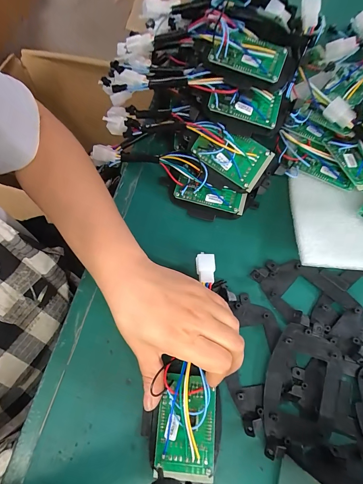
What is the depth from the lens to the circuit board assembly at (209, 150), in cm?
31.6
